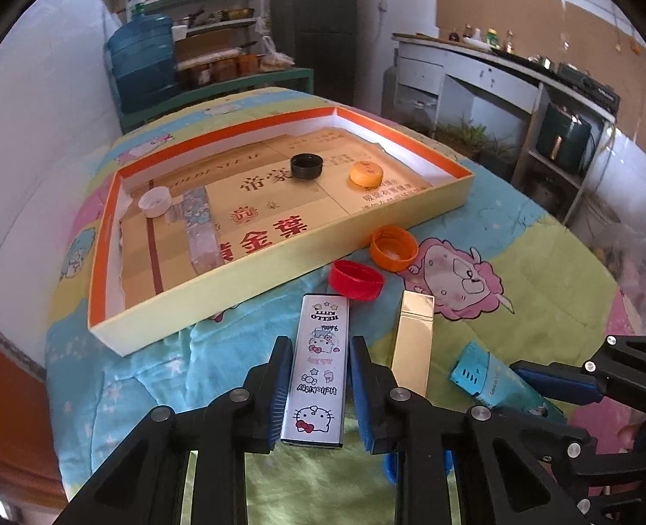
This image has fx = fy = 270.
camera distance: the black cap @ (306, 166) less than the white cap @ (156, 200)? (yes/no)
No
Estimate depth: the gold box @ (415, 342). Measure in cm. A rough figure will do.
11
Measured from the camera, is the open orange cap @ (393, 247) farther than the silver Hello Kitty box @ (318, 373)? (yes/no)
Yes
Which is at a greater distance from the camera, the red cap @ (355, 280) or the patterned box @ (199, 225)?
patterned box
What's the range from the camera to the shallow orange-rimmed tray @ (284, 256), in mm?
141
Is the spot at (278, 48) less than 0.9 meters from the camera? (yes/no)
No
